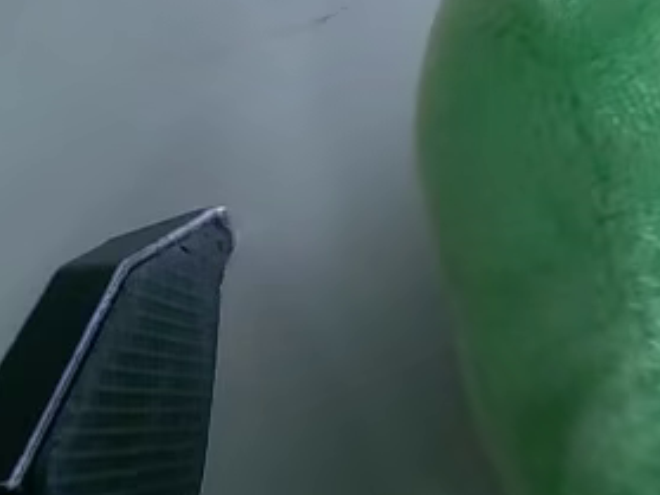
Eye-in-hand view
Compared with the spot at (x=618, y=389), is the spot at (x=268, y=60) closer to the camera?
No.
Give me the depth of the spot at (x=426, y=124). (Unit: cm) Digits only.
9.7
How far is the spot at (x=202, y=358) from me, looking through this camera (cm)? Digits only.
9.8
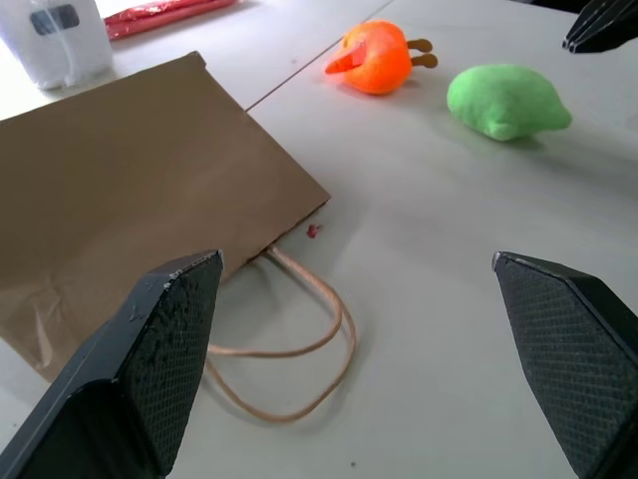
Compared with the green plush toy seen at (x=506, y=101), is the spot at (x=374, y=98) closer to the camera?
No.
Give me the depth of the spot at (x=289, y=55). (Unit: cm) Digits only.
46.6
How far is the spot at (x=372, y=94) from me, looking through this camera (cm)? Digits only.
41.0
